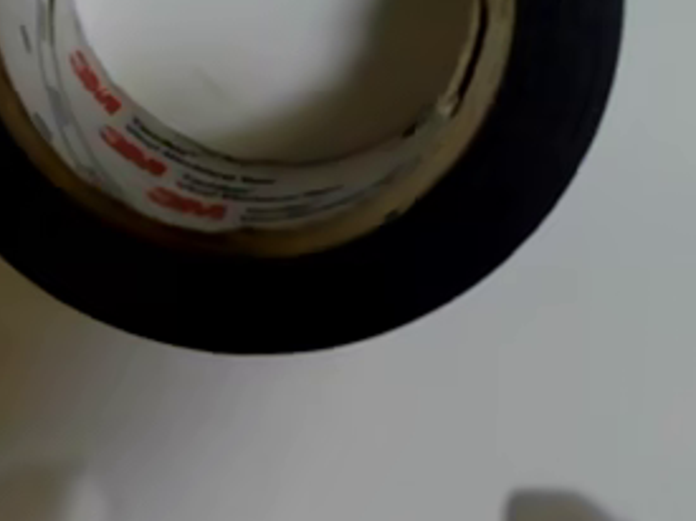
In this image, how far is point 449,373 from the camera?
0.473 ft

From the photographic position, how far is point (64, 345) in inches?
5.93

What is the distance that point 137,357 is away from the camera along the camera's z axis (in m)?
0.15

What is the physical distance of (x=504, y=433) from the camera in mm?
145

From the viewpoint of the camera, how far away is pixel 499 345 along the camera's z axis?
14.3cm

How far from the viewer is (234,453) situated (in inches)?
5.85

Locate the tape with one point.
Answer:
(555, 72)
